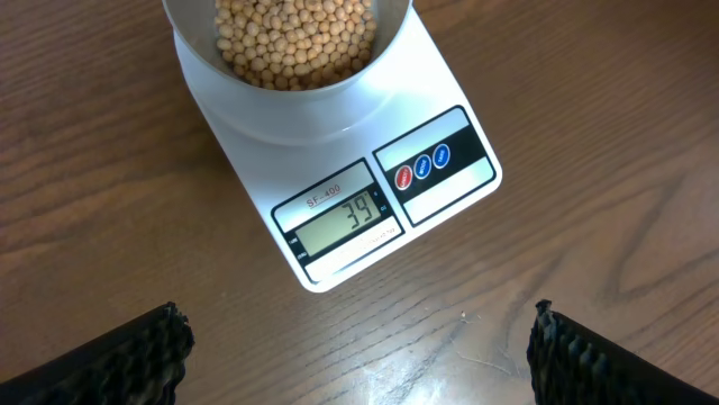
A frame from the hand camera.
- pointing at the scale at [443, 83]: required horizontal and vertical move
1) left by 2.1 inches, down by 1.5 inches
2) right by 2.1 inches, up by 1.5 inches
3) left by 2.1 inches, up by 1.5 inches
4) right by 2.1 inches, down by 1.5 inches
- 2)
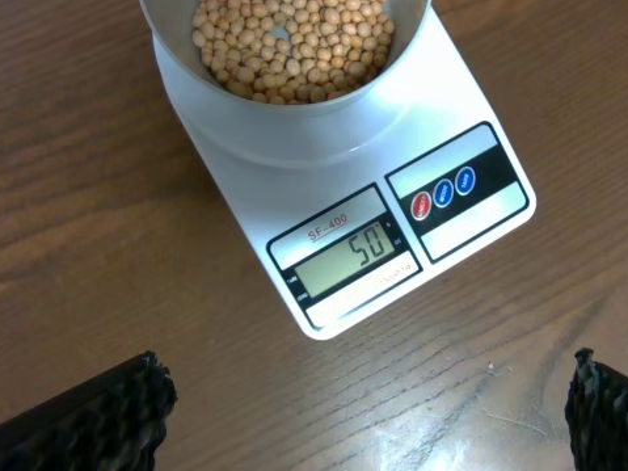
- pointing at the small round pale blue-white bowl at [279, 123]: required horizontal and vertical move
1) right by 1.7 inches, down by 1.3 inches
2) left by 1.7 inches, down by 1.3 inches
3) right by 1.7 inches, up by 1.3 inches
4) left by 1.7 inches, up by 1.3 inches
- 4)
